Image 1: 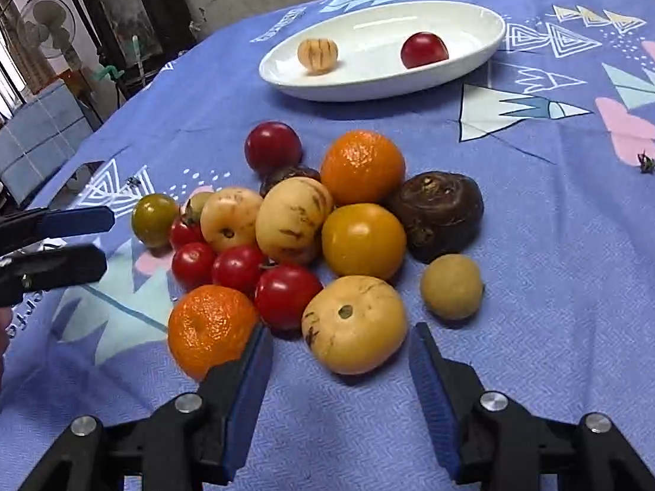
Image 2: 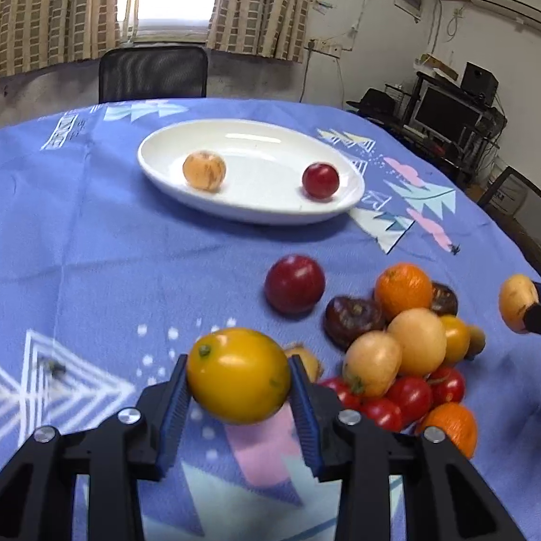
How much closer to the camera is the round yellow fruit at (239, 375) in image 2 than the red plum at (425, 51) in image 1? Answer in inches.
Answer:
6.7 inches
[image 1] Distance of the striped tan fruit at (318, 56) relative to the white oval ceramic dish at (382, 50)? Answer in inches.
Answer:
Approx. 3.3 inches
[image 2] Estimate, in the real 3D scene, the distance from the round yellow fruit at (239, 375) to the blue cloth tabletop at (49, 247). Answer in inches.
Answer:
Approx. 7.9 inches
